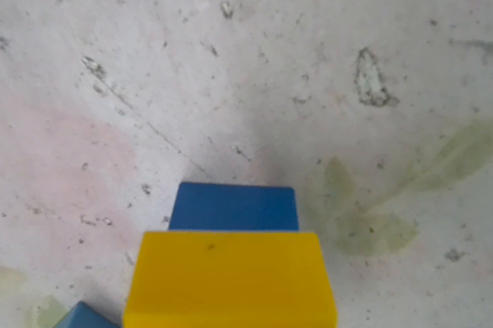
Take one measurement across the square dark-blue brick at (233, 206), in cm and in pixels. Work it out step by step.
Real span ≈ 3.2 cm
Edges: (174, 206), (297, 207)
Span in pixels = √((297 - 174)² + (207 - 206)²) = 123 px
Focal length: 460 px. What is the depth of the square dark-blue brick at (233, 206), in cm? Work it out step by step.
Distance = focal length · real span / span in pixels = 460 · 3.2 / 123 = 12.0 cm
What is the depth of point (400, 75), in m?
0.109
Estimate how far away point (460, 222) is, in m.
0.126
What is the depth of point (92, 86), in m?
0.116
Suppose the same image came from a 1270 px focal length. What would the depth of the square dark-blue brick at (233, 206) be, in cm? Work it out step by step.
Distance = focal length · real span / span in pixels = 1270 · 3.2 / 123 = 33.0 cm
